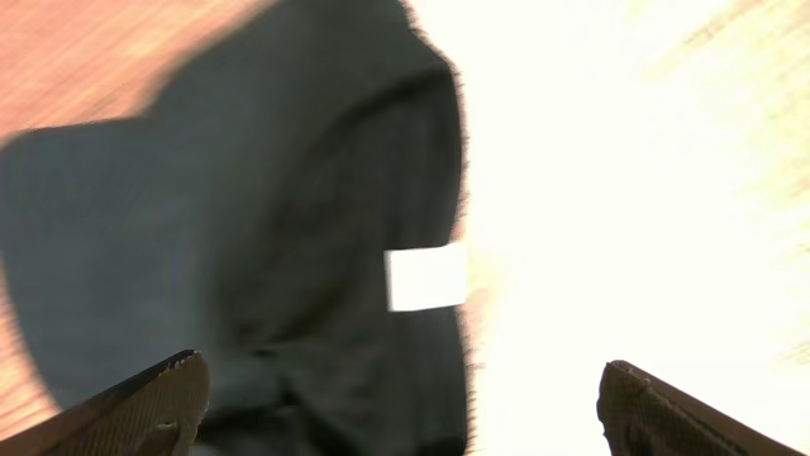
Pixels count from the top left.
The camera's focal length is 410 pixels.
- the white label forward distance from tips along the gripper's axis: 10.5 cm
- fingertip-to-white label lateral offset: 1.0 cm right
